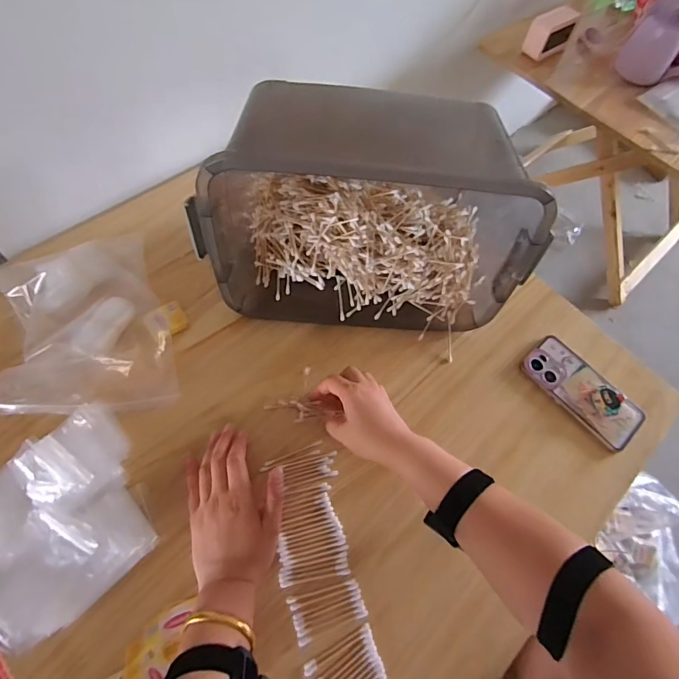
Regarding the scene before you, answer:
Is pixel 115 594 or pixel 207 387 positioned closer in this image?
pixel 115 594

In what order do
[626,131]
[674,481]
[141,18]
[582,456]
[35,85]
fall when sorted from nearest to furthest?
[582,456] → [35,85] → [141,18] → [626,131] → [674,481]

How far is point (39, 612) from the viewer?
1.446 ft

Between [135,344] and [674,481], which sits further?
[674,481]

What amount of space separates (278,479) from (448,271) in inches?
13.76

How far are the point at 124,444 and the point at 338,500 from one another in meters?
0.254

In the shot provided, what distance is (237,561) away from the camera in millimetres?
447

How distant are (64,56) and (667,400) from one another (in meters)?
0.977

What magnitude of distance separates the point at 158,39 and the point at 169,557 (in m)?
0.773

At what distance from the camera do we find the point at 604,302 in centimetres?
135.9

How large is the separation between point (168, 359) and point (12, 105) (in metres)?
0.396

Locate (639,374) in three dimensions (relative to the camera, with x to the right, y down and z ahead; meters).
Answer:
(0.425, 0.049, 0.599)

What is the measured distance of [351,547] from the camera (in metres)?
0.489

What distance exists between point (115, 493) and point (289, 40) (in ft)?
2.723

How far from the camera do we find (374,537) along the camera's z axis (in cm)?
49.0

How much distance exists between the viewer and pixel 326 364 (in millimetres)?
577

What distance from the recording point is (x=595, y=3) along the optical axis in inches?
50.34

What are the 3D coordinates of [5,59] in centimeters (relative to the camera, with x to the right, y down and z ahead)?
(-42.2, -35.6, 55.8)

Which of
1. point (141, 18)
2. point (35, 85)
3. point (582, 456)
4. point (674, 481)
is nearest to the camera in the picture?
point (582, 456)

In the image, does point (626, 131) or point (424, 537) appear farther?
point (626, 131)

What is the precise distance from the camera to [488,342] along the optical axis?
0.614 meters

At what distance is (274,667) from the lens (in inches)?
17.37

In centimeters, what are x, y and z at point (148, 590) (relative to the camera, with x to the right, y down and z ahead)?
(-19.6, 25.8, 47.0)
